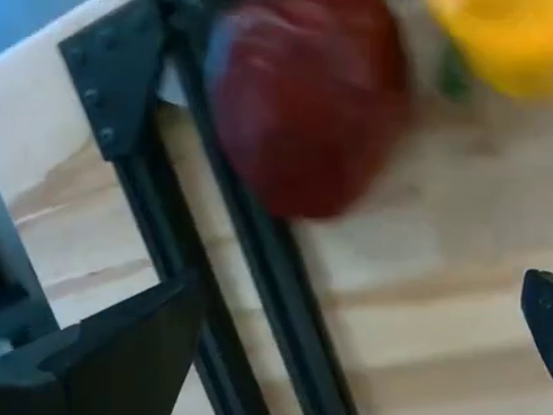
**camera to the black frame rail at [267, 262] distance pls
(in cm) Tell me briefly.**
Approximately 21.2 cm.

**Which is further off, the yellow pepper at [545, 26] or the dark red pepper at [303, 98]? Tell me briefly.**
The dark red pepper is the more distant one.

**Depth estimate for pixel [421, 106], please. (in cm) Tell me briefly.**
Roughly 18.3 cm.

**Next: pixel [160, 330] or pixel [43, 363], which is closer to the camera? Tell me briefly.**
Pixel [43, 363] sits closer.

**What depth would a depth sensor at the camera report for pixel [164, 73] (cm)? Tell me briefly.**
Pixel [164, 73] sits about 20.8 cm away.

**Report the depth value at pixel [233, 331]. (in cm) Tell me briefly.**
24.3 cm from the camera.

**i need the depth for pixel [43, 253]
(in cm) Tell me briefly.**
About 30.2 cm from the camera.

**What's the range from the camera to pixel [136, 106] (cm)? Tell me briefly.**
The depth is 21.3 cm.

